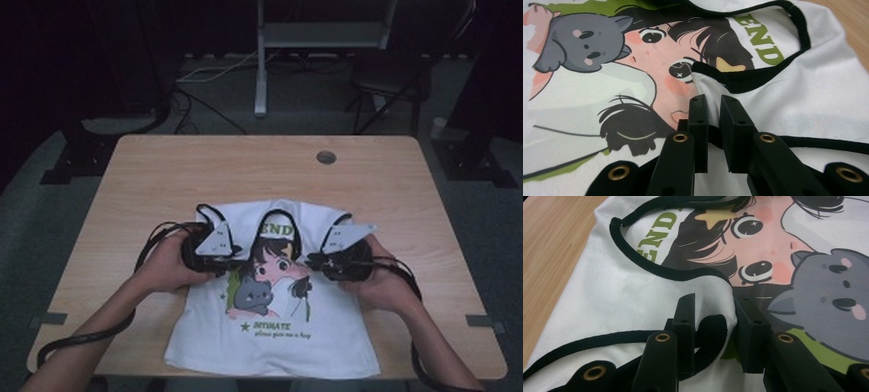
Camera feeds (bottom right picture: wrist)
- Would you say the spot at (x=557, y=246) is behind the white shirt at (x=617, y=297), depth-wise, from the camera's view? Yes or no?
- Yes.
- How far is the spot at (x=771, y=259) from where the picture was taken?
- About 0.129 metres from the camera.
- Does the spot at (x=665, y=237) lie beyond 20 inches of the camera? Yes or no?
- No.
